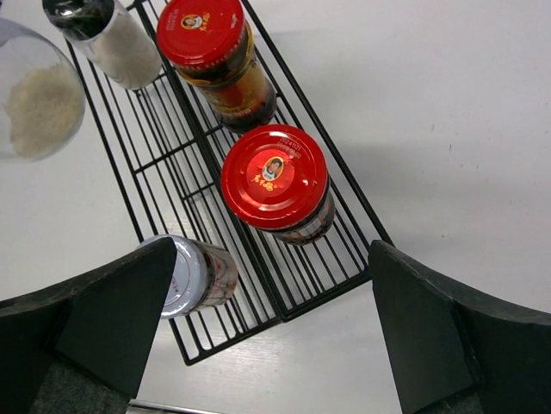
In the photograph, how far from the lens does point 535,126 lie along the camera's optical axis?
447 millimetres

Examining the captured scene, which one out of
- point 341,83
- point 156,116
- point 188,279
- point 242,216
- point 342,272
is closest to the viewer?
point 242,216

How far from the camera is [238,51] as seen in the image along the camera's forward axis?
0.242 m

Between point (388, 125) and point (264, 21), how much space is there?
0.889ft

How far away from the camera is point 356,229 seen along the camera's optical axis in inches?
17.91

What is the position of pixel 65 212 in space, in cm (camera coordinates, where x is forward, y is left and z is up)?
(54.4, 35.2, -1.2)

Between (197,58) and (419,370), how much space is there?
22.5 cm

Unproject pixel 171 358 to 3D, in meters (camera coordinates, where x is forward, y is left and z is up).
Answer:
(0.469, 0.155, -0.213)

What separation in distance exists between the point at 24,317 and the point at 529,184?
526 mm

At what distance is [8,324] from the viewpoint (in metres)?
0.062

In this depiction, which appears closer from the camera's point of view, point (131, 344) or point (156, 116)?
point (131, 344)

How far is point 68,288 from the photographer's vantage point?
90 mm

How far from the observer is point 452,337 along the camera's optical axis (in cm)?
7.5

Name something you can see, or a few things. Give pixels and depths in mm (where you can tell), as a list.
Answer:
- white-lidded jar (188,276): 242 mm
- rack (284,294)

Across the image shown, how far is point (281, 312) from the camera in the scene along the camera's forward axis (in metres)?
0.218

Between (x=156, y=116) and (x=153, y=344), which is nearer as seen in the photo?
(x=153, y=344)

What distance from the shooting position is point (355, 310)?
441mm

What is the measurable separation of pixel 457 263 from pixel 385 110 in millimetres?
231
